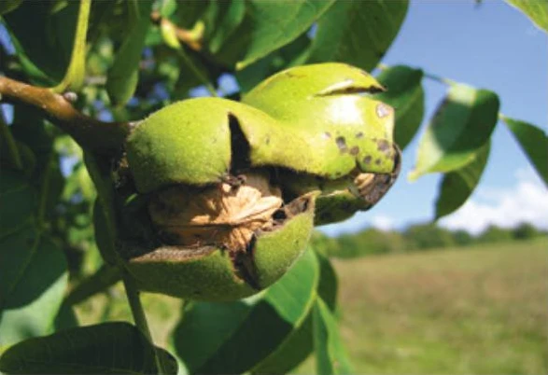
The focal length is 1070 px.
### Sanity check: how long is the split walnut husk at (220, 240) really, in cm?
5.2 cm.

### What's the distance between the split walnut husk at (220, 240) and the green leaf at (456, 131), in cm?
15.1 cm

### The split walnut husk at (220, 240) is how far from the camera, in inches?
I'd estimate 11.5 in.

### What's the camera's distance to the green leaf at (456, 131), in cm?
41.2 cm, roughly.

